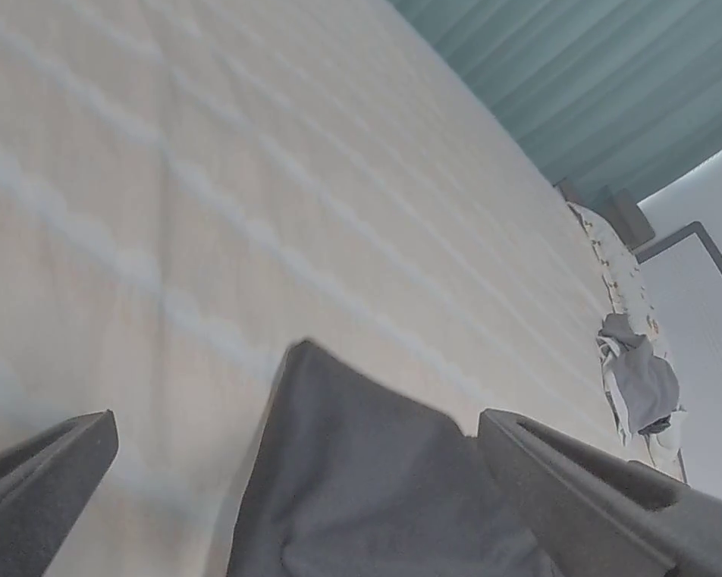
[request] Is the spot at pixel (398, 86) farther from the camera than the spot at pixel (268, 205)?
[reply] yes
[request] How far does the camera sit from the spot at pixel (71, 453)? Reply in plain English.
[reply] The distance from the camera to the spot at pixel (71, 453) is 2.7 inches.
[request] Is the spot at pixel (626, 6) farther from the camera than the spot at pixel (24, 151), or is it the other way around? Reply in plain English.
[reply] Looking at the spot at pixel (626, 6) and the spot at pixel (24, 151), the one further back is the spot at pixel (626, 6).
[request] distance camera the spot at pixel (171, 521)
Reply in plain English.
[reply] The spot at pixel (171, 521) has a depth from the camera of 5.5 inches.
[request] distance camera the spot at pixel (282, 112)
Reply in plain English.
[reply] In this image, the depth of the spot at pixel (282, 112) is roughly 12.4 inches.
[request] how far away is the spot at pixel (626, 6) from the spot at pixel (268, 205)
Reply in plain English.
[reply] The spot at pixel (626, 6) lies at a distance from the spot at pixel (268, 205) of about 68.1 inches.
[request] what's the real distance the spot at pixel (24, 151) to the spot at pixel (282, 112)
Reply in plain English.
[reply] The vector from the spot at pixel (24, 151) to the spot at pixel (282, 112) has a length of 8.6 inches.
